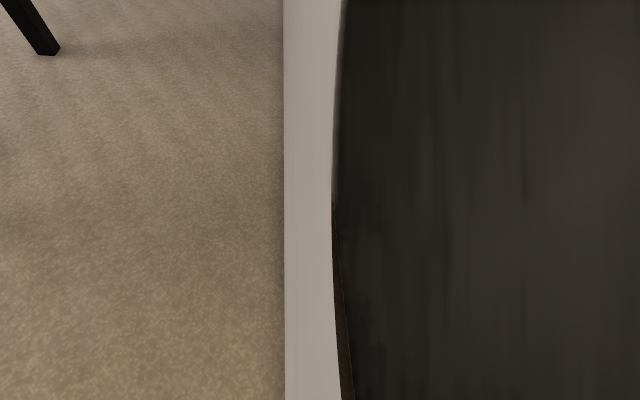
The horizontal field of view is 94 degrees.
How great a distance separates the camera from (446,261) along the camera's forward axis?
0.189 metres

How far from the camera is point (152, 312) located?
0.459 metres

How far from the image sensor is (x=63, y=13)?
2.852ft

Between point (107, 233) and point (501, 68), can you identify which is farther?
point (107, 233)

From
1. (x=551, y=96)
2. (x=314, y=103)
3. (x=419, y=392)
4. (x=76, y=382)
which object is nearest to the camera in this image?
(x=314, y=103)

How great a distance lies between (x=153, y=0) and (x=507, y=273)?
1.237 meters

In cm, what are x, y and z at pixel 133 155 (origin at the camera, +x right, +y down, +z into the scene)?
(-38.7, -9.2, 61.8)

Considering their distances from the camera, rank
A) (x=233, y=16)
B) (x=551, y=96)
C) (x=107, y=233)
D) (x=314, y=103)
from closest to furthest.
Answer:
(x=314, y=103) < (x=551, y=96) < (x=107, y=233) < (x=233, y=16)

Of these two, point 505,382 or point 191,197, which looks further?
point 191,197

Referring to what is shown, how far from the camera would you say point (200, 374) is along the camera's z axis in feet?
1.385

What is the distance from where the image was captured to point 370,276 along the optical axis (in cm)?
35.2

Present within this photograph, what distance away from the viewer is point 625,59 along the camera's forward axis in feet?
0.296

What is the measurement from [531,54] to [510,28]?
0.82 inches

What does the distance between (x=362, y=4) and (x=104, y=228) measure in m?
0.549

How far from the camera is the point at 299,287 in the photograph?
0.188 ft

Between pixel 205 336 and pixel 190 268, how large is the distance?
0.115 meters

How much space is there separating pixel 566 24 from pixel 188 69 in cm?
85.7

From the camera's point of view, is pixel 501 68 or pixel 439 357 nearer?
pixel 501 68

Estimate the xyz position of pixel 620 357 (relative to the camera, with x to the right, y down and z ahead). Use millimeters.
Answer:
(93, 49, 92)

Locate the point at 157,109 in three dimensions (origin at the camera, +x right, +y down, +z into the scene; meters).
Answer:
(-0.381, -0.212, 0.697)

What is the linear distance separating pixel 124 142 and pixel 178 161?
0.422 ft

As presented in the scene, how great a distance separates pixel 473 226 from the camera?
16.2cm

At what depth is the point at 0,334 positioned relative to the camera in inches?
16.66
